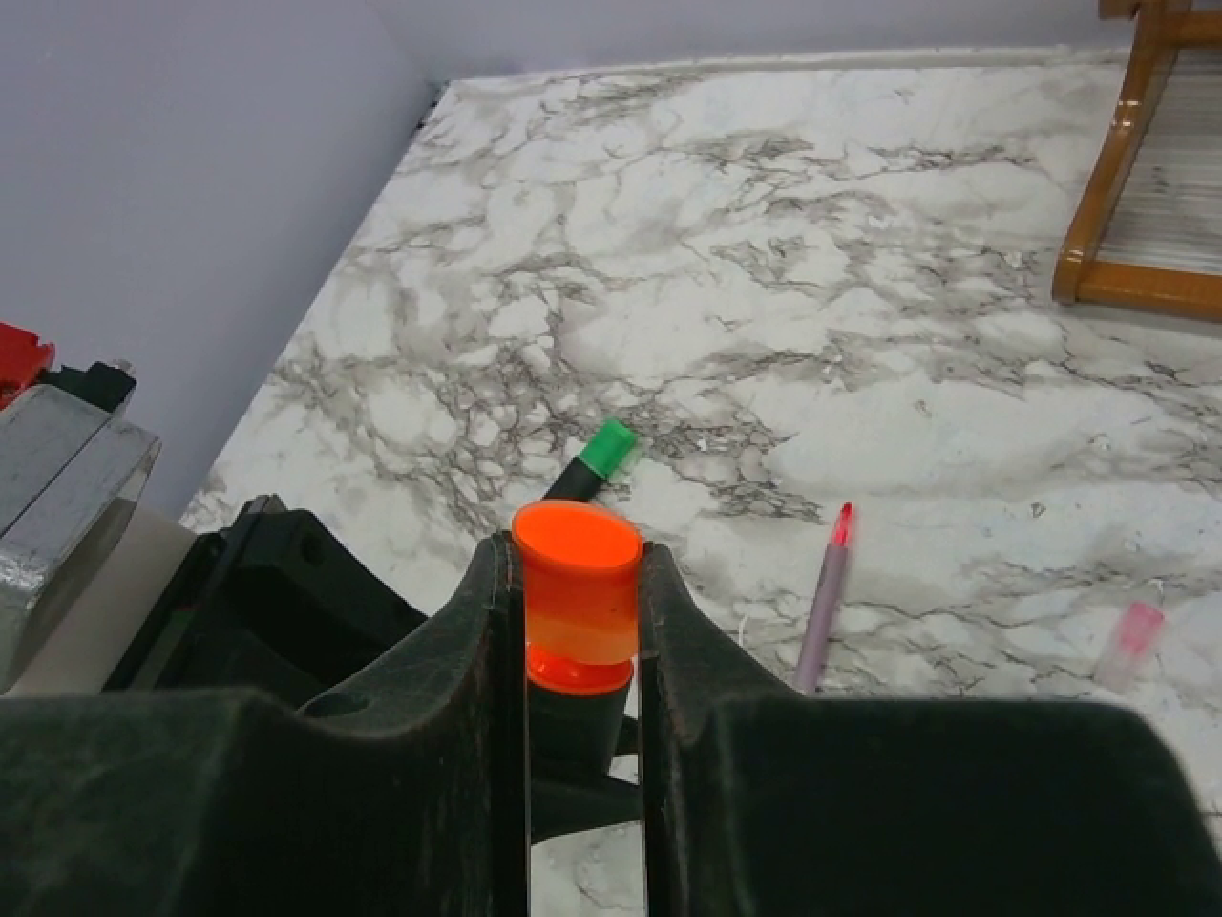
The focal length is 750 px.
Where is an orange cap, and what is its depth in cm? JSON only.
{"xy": [577, 597], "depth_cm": 13.5}
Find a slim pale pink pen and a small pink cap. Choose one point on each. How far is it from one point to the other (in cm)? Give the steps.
Slim pale pink pen: pixel (823, 597), depth ~ 38.5 cm
Small pink cap: pixel (1131, 642), depth ~ 32.4 cm
Difference across the image ~ 11.9 cm
Depth difference = 38.5 - 32.4 = 6.1 cm
Total distance = sqrt(difference across the image**2 + depth difference**2) = sqrt(11.9**2 + 6.1**2) = 13.4 cm
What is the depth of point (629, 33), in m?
0.64
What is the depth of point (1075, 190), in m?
0.42
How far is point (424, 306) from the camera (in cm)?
64.6
